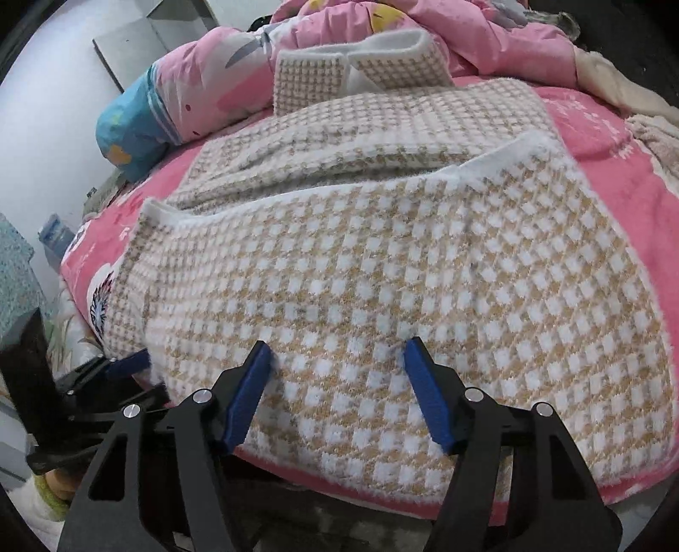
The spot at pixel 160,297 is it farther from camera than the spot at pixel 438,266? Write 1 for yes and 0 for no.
1

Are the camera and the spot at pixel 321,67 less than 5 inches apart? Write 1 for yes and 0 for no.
0

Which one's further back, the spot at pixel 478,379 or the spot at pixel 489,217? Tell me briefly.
Looks like the spot at pixel 489,217.

